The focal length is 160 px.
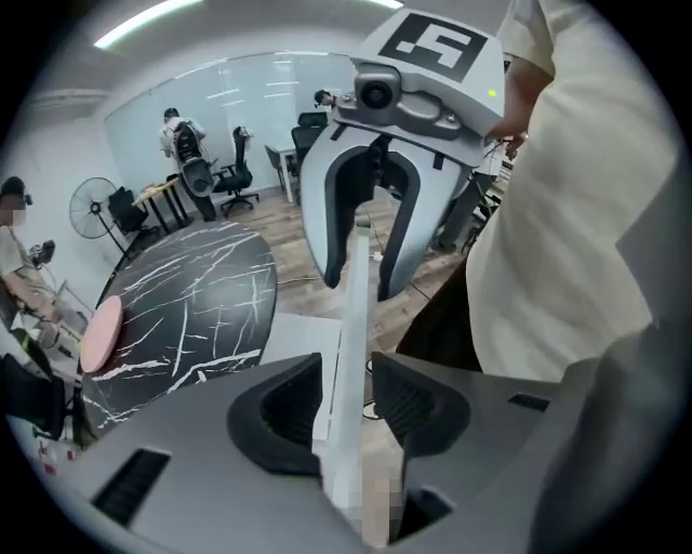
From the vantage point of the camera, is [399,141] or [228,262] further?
[228,262]

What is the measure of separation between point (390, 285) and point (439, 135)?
124mm

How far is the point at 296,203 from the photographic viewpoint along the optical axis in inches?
84.10

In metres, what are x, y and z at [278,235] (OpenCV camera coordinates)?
(-0.733, -0.430, 1.645)

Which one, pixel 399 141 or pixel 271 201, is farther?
pixel 271 201

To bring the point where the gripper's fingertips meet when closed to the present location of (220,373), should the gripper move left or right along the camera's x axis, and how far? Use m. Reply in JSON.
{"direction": "left", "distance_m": 0.225}

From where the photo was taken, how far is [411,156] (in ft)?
0.329

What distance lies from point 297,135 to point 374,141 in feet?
6.715

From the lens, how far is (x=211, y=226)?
50.4cm

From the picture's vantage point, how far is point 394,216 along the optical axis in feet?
6.649

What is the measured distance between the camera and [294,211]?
6.546 ft

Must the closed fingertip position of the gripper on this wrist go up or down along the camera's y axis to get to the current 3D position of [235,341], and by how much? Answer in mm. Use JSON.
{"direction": "down", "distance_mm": 68}

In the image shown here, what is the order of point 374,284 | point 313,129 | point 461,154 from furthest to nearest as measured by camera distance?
point 313,129 > point 374,284 > point 461,154

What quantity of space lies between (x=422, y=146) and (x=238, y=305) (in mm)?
386

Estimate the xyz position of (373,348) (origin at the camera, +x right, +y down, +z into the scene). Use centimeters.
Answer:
(16.1, 44.5, 92.9)

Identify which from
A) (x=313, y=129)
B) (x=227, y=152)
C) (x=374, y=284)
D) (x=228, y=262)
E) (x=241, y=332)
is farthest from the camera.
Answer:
(x=227, y=152)

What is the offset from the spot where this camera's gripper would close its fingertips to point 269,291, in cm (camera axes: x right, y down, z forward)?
(-17.5, -1.8, 22.3)

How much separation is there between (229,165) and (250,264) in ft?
9.639

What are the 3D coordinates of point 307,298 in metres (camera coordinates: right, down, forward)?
(-0.284, 0.164, 1.152)

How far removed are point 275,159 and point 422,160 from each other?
263.6cm

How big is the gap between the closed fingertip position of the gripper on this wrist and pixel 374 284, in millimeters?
1166

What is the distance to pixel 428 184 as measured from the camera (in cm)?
10.0

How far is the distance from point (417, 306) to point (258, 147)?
319.8 centimetres

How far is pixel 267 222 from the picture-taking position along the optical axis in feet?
5.970

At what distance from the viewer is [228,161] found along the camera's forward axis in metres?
1.985

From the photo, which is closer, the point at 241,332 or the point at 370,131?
the point at 370,131

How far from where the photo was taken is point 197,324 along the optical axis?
264mm
